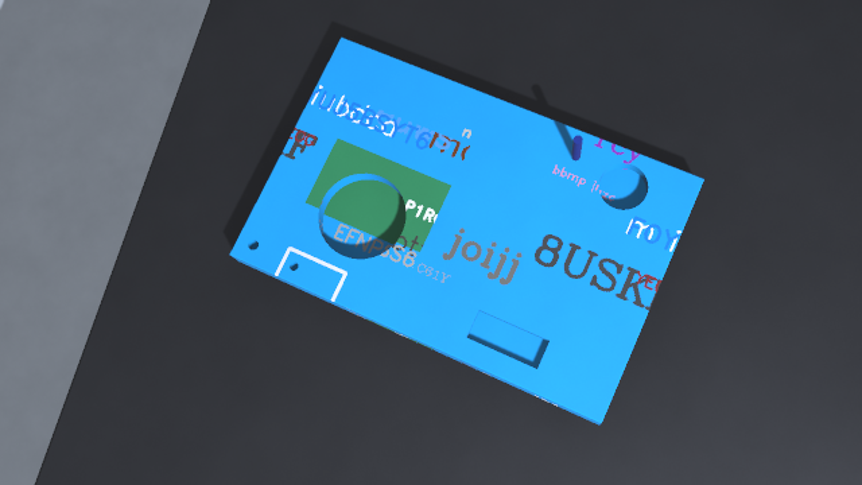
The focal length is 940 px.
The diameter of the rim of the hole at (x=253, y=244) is 0.2 in.
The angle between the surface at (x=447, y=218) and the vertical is 90 deg.
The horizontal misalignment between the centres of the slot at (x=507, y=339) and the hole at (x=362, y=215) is 3.4 in.
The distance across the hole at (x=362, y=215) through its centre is 1.6 in.
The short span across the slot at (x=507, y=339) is 0.5 in.
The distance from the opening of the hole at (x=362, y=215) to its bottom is 0.4 in.
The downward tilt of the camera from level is 75 deg.
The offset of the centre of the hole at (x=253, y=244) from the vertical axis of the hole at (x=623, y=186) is 6.7 in.
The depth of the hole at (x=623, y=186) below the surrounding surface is 0.3 in.
